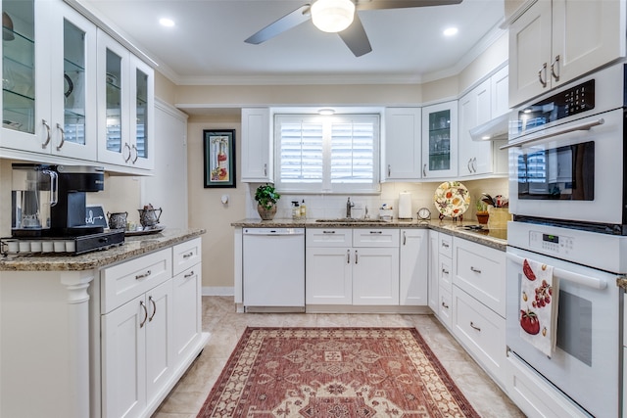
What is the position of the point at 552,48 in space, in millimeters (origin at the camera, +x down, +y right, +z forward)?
(-726, 1078, 1342)

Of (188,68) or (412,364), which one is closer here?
(412,364)

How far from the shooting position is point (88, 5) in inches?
83.2

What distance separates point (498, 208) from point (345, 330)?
5.45 ft

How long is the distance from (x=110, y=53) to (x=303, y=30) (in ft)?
4.69

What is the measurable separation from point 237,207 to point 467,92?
2841 millimetres

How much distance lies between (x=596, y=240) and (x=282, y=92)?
3.09m

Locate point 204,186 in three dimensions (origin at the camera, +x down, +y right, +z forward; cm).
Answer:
(-28, -138, 374)

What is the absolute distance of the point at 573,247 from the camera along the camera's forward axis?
122 centimetres

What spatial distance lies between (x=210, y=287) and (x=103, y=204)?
6.16 ft

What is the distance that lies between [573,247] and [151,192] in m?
3.19

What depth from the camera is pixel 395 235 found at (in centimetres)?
307

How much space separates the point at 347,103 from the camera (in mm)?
3416

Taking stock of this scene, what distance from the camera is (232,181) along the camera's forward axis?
147 inches

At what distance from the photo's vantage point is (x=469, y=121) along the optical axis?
2.86 m

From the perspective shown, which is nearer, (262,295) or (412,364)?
(412,364)

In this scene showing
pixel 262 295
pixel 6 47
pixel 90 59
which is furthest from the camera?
pixel 262 295

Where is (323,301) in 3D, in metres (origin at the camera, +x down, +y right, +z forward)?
(0.96, 0.11, 3.10)

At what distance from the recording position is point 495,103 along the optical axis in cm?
244

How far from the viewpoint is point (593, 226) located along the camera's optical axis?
45.0 inches

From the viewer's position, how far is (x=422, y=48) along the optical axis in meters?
2.78

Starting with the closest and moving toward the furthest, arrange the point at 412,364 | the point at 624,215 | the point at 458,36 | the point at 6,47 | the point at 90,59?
the point at 624,215
the point at 6,47
the point at 90,59
the point at 412,364
the point at 458,36

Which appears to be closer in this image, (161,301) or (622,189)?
(622,189)
